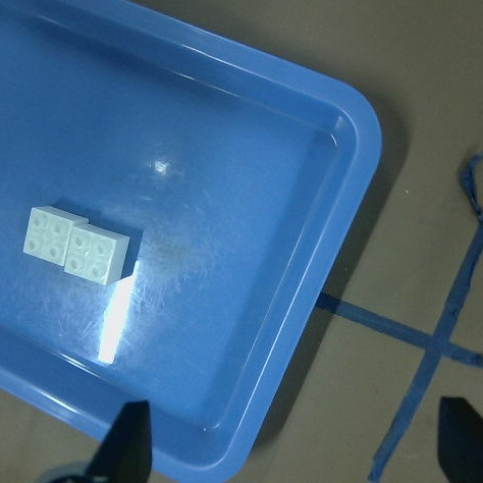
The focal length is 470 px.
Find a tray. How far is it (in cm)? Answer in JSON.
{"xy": [336, 229], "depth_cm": 26.4}
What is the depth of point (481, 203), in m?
0.276
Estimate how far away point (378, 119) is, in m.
0.255
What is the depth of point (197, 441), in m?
0.316
